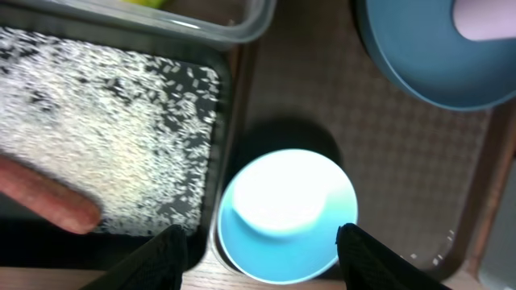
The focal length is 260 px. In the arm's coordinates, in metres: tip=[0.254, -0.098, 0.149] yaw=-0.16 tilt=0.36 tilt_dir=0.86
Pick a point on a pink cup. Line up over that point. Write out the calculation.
Pink cup: at (484, 17)
Where the gripper would land: (227, 159)
Offset right in the picture ≈ 0.225 m
Offset up in the picture ≈ 0.127 m
Picture right, in the arm's axes = (cos(yaw), sin(yaw)) = (cos(-0.16), sin(-0.16)) = (0.987, -0.159)
Picture up, in the arm's axes = (-sin(yaw), cos(yaw)) = (0.159, 0.987)
Move = offset right × picture right + offset up × picture up = 0.225 × (0.987, -0.159) + 0.127 × (0.159, 0.987) = (0.242, 0.090) m
Target = tip + move = (0.254, -0.098) + (0.242, 0.090) = (0.496, -0.008) m
Distance to move = √(0.242² + 0.090²) = 0.258 m
Lined up before the move (within 0.02 m)? 0.258 ≥ 0.02, so no
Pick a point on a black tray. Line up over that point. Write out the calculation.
Black tray: at (38, 246)
Where the gripper would land: (227, 159)
Offset right in the picture ≈ -0.160 m
Offset up in the picture ≈ -0.070 m
Picture right, in the arm's axes = (cos(yaw), sin(yaw)) = (cos(-0.16), sin(-0.16)) = (0.987, -0.159)
Picture up, in the arm's axes = (-sin(yaw), cos(yaw)) = (0.159, 0.987)
Move = offset right × picture right + offset up × picture up = -0.160 × (0.987, -0.159) + (-0.070) × (0.159, 0.987) = (-0.169, -0.044) m
Target = tip + move = (0.254, -0.098) + (-0.169, -0.044) = (0.085, -0.142) m
Distance to move = √((-0.169)² + (-0.044)²) = 0.175 m
Lined up before the move (within 0.02 m)? 0.175 ≥ 0.02, so no
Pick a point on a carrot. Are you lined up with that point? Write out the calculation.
Carrot: at (43, 196)
Where the gripper would land: (227, 159)
Offset right in the picture ≈ -0.146 m
Offset up in the picture ≈ -0.025 m
Picture right, in the arm's axes = (cos(yaw), sin(yaw)) = (cos(-0.16), sin(-0.16)) = (0.987, -0.159)
Picture up, in the arm's axes = (-sin(yaw), cos(yaw)) = (0.159, 0.987)
Move = offset right × picture right + offset up × picture up = -0.146 × (0.987, -0.159) + (-0.025) × (0.159, 0.987) = (-0.148, -0.001) m
Target = tip + move = (0.254, -0.098) + (-0.148, -0.001) = (0.106, -0.099) m
Distance to move = √((-0.148)² + (-0.001)²) = 0.148 m
Lined up (within 0.02 m)? 0.148 ≥ 0.02, so no
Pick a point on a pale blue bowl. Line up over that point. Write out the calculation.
Pale blue bowl: at (282, 260)
Where the gripper would land: (227, 159)
Offset right in the picture ≈ 0.050 m
Offset up in the picture ≈ -0.096 m
Picture right, in the arm's axes = (cos(yaw), sin(yaw)) = (cos(-0.16), sin(-0.16)) = (0.987, -0.159)
Picture up, in the arm's axes = (-sin(yaw), cos(yaw)) = (0.159, 0.987)
Move = offset right × picture right + offset up × picture up = 0.050 × (0.987, -0.159) + (-0.096) × (0.159, 0.987) = (0.034, -0.103) m
Target = tip + move = (0.254, -0.098) + (0.034, -0.103) = (0.288, -0.201) m
Distance to move = √(0.034² + (-0.103)²) = 0.108 m
Lined up before the move (within 0.02 m)? 0.108 ≥ 0.02, so no
